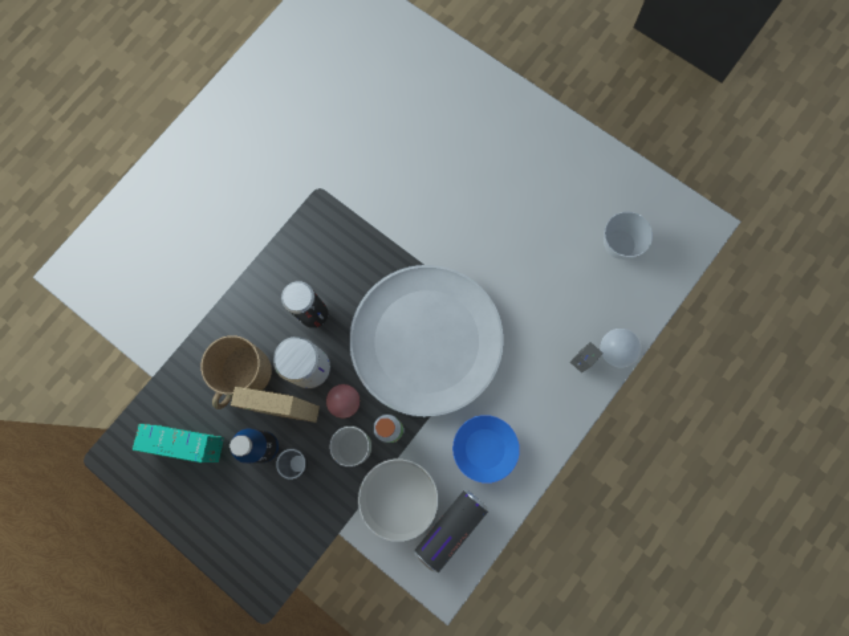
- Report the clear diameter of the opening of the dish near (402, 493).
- Approximately 12.5 cm
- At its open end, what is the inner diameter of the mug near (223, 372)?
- Approximately 9.3 cm
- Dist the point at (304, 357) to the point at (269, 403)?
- Approximately 12.0 cm
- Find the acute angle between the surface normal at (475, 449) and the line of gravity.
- Approximately 0 degrees
